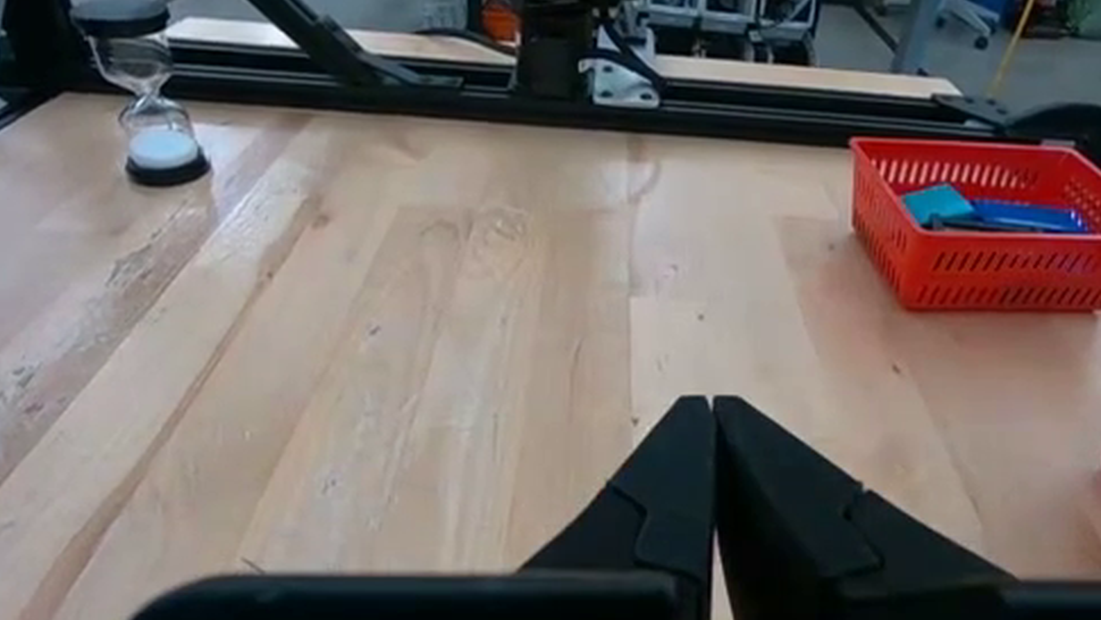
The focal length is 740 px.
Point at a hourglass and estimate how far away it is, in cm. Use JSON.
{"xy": [121, 23], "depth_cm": 39.9}
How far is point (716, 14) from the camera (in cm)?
202.4
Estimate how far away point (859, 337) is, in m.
0.384
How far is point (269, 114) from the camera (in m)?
0.543
